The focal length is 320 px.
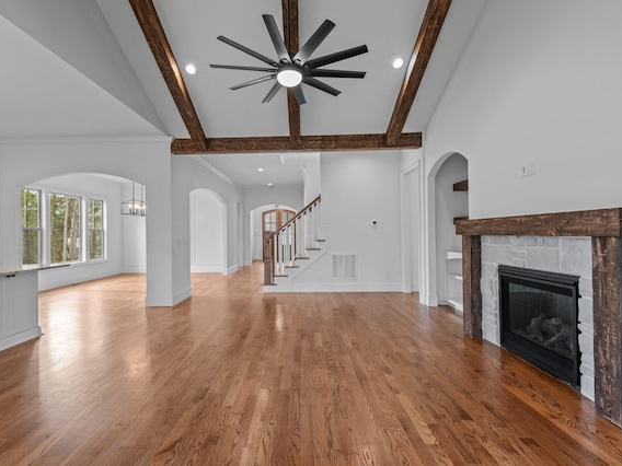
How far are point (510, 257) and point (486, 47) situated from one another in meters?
2.39

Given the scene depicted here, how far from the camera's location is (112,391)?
2.51 metres

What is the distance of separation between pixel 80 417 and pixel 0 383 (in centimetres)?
117

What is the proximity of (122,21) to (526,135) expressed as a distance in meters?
4.71

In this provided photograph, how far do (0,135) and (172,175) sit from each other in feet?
9.28

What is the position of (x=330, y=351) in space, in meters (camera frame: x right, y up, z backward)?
(0.19, -1.25, -3.39)

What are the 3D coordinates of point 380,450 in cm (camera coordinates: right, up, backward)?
(39, -124, -186)

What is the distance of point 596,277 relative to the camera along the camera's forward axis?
2321 mm

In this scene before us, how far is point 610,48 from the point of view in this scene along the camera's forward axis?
2334 millimetres

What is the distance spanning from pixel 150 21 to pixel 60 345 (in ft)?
12.9

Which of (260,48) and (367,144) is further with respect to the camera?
(367,144)

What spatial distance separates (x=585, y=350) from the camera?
2.54 m

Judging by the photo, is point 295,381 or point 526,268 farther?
point 526,268

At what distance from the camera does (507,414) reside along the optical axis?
7.44ft

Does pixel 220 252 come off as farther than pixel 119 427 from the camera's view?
Yes

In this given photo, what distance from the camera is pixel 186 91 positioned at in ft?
15.5

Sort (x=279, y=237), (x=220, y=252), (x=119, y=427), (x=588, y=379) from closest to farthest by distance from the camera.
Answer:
(x=119, y=427) < (x=588, y=379) < (x=279, y=237) < (x=220, y=252)

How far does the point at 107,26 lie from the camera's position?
3.82 metres

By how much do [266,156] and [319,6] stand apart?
3.88 metres

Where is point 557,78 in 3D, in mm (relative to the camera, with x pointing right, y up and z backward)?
(2041, 1286, -2777)

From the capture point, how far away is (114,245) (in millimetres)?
9791

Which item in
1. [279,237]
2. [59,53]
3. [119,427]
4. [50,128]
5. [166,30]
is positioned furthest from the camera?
[279,237]

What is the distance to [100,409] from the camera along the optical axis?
7.34 ft
